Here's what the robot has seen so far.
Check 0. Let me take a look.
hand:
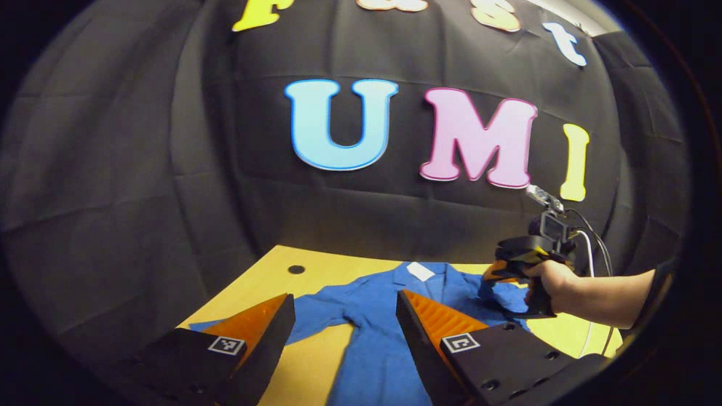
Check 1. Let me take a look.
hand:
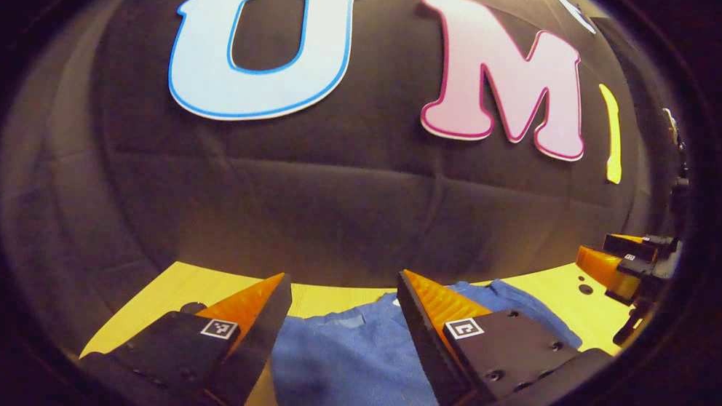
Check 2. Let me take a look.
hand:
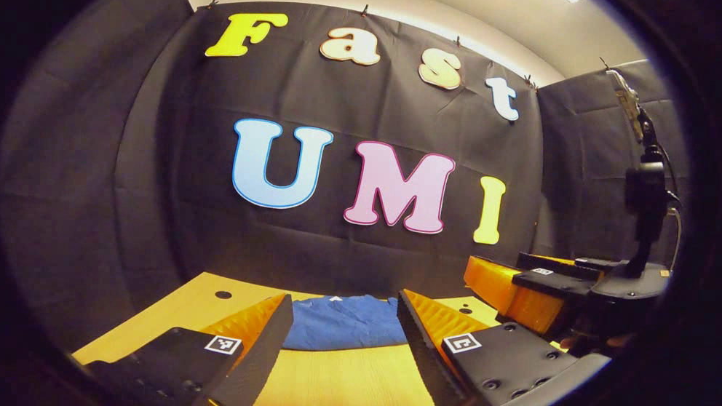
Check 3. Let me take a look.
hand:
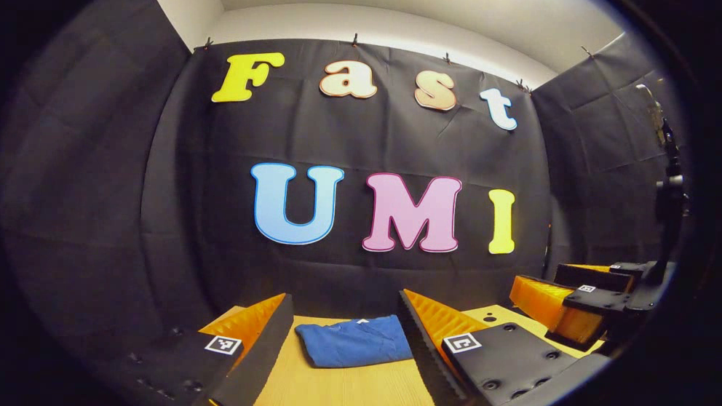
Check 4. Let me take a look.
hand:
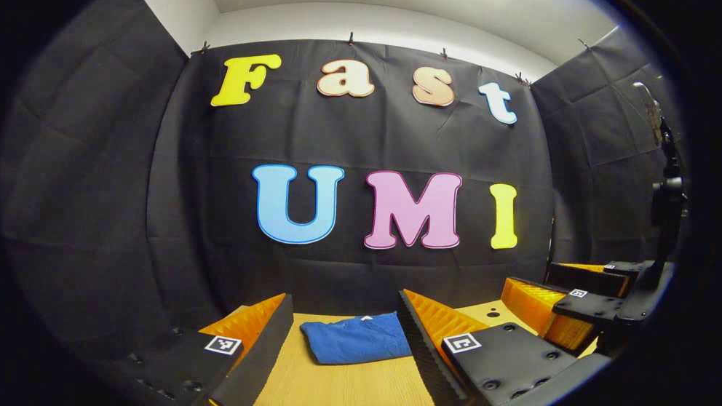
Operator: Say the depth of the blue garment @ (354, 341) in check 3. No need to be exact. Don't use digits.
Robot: Fifty-five centimetres.
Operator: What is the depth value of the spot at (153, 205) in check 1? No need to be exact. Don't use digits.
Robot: Thirty centimetres.
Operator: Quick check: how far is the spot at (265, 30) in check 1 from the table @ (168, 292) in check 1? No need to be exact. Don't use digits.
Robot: Fifty-four centimetres.
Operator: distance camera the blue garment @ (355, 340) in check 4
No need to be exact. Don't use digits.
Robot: Fifty-six centimetres.
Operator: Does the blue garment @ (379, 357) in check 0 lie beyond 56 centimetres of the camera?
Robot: No.
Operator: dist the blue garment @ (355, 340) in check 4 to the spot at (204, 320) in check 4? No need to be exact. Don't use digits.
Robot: Sixty-six centimetres.
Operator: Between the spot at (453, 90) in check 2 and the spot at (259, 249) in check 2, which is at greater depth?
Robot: The spot at (453, 90) in check 2.
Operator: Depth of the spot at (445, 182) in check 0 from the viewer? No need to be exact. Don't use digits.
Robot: Sixty-six centimetres.
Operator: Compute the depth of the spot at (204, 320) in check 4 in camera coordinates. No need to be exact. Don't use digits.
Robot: Sixty-nine centimetres.
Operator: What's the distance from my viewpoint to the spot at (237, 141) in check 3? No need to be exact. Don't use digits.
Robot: Seventy-seven centimetres.
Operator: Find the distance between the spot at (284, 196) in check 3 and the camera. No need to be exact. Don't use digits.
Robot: Seventy-eight centimetres.
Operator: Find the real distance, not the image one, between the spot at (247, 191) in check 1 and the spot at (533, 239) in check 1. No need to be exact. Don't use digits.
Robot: Fifty-seven centimetres.
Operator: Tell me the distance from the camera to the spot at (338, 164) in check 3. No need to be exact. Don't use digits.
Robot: Eighty-two centimetres.
